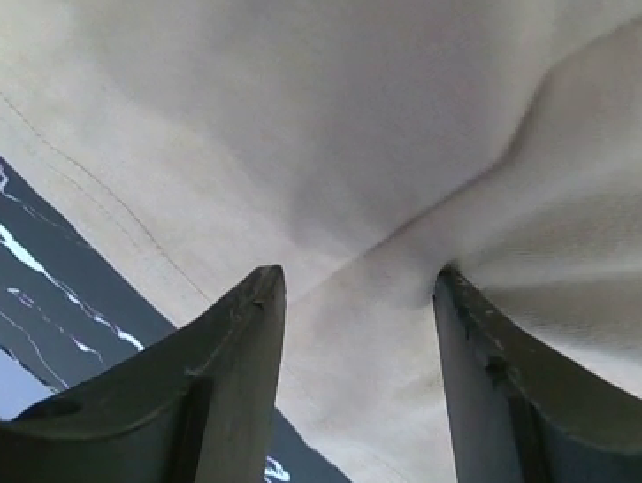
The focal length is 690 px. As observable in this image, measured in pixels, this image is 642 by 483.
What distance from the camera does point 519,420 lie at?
0.241ft

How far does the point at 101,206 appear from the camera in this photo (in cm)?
19.5

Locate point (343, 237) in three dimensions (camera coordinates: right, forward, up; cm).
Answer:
(0.5, 15.6, 0.1)

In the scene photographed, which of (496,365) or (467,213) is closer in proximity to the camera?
(496,365)

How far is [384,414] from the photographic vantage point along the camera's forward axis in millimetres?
194

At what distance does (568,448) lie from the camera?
0.187 ft

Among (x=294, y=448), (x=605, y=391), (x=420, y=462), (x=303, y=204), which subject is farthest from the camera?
(x=294, y=448)

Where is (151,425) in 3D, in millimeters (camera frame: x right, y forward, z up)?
(-16, 66, -17)

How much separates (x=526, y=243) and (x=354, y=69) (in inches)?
1.85

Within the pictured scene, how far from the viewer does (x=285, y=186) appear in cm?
15.4

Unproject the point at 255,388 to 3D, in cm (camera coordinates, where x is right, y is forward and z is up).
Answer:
(-1.0, 11.0, -2.3)

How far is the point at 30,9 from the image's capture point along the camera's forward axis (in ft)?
0.525

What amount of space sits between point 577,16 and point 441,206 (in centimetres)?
4.8

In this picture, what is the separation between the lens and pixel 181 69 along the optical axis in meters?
0.147

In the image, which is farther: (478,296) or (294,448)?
(294,448)

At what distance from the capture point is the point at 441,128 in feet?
0.405

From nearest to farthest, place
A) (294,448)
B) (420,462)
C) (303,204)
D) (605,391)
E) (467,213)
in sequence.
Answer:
(605,391), (467,213), (303,204), (420,462), (294,448)

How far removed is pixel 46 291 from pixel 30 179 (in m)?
0.080

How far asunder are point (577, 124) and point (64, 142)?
0.133 m

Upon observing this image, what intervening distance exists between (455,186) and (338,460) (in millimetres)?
129

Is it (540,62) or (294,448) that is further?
(294,448)

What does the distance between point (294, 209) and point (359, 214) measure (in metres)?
0.017

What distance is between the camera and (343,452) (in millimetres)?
223
